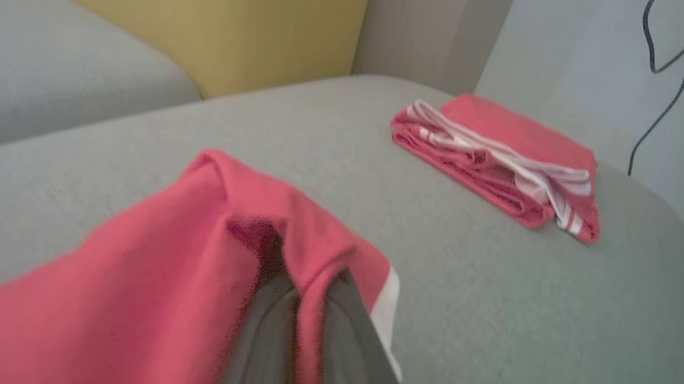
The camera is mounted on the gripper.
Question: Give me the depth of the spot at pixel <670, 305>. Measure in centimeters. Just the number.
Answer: 27.6

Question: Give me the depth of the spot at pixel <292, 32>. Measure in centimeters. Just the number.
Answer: 56.3

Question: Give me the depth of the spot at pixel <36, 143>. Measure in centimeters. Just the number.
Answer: 25.3

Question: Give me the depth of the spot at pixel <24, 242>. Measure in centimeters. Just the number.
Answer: 16.6

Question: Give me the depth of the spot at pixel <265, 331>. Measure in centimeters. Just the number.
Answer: 6.7

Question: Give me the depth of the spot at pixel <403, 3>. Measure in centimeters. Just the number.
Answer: 67.6

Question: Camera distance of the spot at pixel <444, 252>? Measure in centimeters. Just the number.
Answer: 24.3

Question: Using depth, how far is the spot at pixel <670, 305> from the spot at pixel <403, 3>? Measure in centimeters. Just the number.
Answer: 61.2

